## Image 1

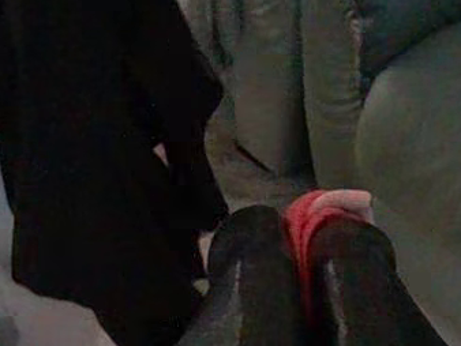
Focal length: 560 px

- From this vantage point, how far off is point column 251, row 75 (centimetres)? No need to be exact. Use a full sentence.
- Relative to the camera, point column 251, row 75 sits at a depth of 99cm.
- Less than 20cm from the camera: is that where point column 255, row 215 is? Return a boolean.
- True
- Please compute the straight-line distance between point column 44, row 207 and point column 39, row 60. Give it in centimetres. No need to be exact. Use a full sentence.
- Measured in 3D, the distance from point column 44, row 207 to point column 39, row 60 is 8cm.
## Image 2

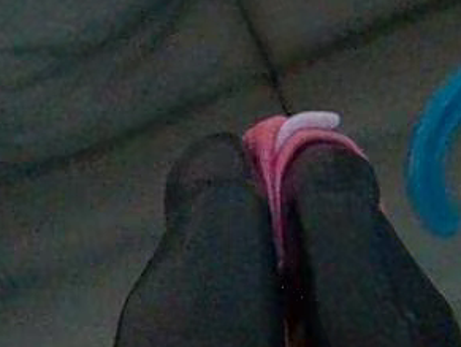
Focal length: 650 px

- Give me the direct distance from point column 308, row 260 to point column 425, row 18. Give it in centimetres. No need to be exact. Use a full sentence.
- In the real scene, point column 308, row 260 and point column 425, row 18 are separated by 88cm, point to point.
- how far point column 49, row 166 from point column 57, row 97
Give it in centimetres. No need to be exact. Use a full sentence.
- Point column 49, row 166 and point column 57, row 97 sit about 10cm from each other.
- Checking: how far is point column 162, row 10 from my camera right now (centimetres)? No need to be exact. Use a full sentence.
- Point column 162, row 10 sits 92cm from the camera.
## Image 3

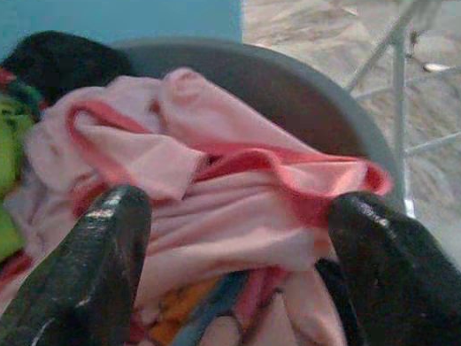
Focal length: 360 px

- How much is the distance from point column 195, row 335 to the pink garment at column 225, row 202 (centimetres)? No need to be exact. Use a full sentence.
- The segment joining point column 195, row 335 and the pink garment at column 225, row 202 has a length of 5cm.
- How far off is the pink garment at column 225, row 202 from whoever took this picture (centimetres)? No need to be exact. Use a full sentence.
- The pink garment at column 225, row 202 is at a depth of 15cm.
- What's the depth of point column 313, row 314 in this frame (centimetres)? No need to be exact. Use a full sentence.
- Measured from the camera, point column 313, row 314 is 12cm away.
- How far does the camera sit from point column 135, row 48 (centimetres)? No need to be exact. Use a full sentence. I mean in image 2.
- Measured from the camera, point column 135, row 48 is 92cm away.
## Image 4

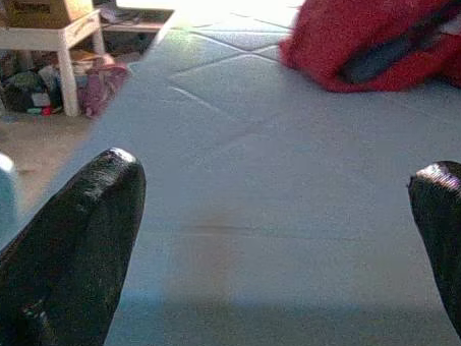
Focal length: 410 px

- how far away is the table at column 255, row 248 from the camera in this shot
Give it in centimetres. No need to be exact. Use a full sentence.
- In this image, the depth of the table at column 255, row 248 is roughly 17cm.
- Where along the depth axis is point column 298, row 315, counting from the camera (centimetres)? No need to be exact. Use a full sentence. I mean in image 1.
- The picture puts point column 298, row 315 at a depth of 7cm.
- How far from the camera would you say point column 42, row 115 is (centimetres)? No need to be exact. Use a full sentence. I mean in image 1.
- The camera is separated from point column 42, row 115 by 30cm.
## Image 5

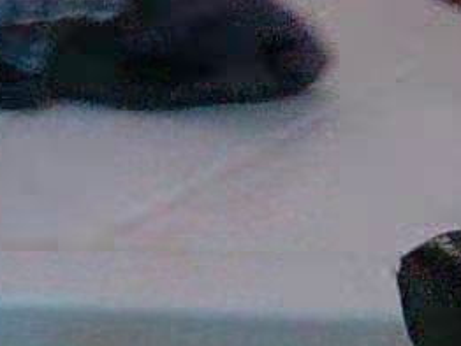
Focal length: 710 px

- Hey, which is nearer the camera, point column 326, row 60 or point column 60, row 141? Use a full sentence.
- In this photo, of point column 326, row 60 and point column 60, row 141, the one closer to the camera is point column 60, row 141.
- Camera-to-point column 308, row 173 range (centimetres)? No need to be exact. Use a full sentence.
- The camera depth at point column 308, row 173 is 29cm.
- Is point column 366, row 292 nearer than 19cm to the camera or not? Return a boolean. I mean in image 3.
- True
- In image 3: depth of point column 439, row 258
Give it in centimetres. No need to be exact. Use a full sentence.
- Point column 439, row 258 sits 7cm from the camera.
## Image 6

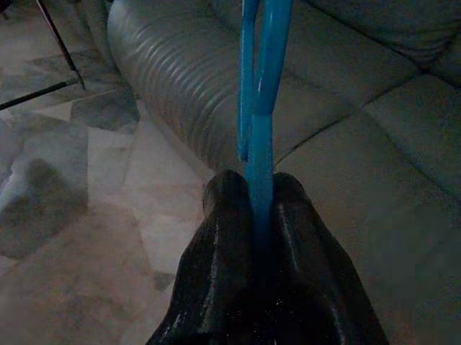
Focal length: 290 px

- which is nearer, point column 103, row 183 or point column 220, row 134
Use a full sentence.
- Comparing point column 103, row 183 and point column 220, row 134, the smaller distance from the camera belongs to point column 220, row 134.
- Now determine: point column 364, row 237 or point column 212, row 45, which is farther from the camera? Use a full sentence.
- Of point column 364, row 237 and point column 212, row 45, the camera is farther from point column 212, row 45.
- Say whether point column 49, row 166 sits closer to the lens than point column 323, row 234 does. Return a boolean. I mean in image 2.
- False
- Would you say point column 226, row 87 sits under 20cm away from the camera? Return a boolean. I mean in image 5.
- False
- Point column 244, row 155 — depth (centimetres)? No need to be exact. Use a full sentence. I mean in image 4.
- Point column 244, row 155 appears at a camera distance of 23cm.
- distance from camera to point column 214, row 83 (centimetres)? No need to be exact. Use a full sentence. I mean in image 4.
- From the lens, point column 214, row 83 is about 32cm away.
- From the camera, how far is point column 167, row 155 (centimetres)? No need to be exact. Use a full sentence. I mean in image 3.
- The camera depth at point column 167, row 155 is 17cm.
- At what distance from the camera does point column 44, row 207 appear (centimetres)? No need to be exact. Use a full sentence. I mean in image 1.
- Point column 44, row 207 is at a depth of 31cm.
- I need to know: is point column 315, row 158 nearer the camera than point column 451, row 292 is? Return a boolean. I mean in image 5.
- False
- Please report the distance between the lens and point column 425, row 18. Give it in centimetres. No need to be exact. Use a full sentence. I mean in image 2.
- Point column 425, row 18 sits 87cm from the camera.
